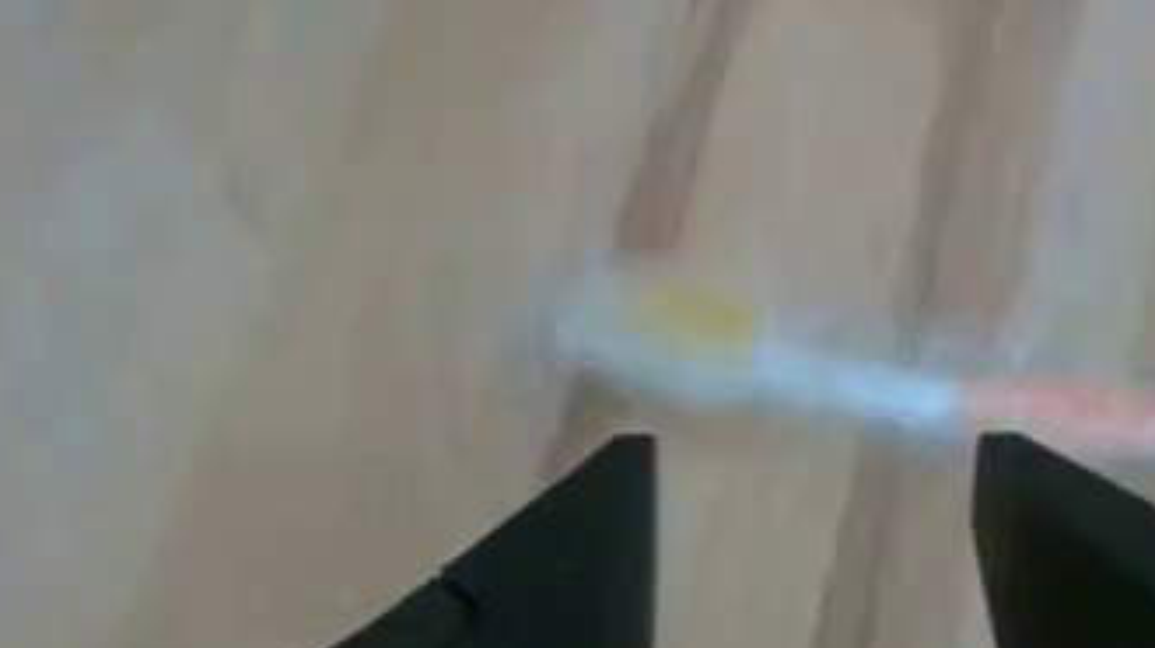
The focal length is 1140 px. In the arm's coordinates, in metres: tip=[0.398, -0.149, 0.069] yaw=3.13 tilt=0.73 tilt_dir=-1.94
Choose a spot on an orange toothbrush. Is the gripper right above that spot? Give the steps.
Orange toothbrush: at (981, 394)
Where the gripper would land: (630, 543)
Offset right in the image: about 0.062 m
Offset up in the image: about 0.028 m
Image right, in the arm's axes = (cos(yaw), sin(yaw)) = (cos(3.13), sin(3.13)) = (-1.000, 0.012)
Image up, in the arm's axes = (-sin(yaw), cos(yaw)) = (-0.012, -1.000)
Move = offset right * image right + offset up * image up = 0.062 * (-1.000, 0.012) + 0.028 * (-0.012, -1.000) = (-0.062, -0.027) m
Target = tip + move = (0.398, -0.149) + (-0.062, -0.027) = (0.336, -0.176) m
Length of the move = sqrt((-0.062)^2 + (-0.027)^2) = 0.068 m
Lined up (within 0.02 m)? 0.068 >= 0.02, so no
